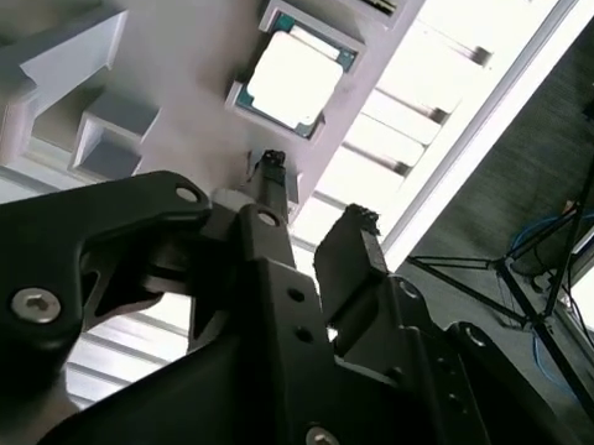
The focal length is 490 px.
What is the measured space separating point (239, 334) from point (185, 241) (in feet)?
0.09

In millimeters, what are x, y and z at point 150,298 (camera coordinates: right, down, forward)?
(-32, 17, 105)

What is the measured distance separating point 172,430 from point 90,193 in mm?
52

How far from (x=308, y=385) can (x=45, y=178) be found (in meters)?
0.30

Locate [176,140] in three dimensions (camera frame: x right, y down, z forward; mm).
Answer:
(-75, -51, 303)

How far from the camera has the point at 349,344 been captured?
12.0 cm

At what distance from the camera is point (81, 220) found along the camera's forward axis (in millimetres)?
86

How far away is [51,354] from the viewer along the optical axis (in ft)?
0.21

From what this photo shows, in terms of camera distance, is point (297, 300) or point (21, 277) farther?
point (297, 300)

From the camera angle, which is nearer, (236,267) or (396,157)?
(236,267)

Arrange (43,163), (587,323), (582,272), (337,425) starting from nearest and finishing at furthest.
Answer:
(337,425) → (43,163) → (582,272) → (587,323)

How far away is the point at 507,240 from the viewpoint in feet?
4.51

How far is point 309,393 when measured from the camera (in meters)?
0.07

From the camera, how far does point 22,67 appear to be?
161 millimetres

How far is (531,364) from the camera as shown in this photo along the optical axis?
161.1cm

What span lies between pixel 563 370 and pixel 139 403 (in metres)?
1.07

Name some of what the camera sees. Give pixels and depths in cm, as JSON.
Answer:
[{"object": "cpu", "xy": [292, 77], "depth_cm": 27.1}]

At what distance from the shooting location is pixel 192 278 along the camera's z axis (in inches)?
4.24
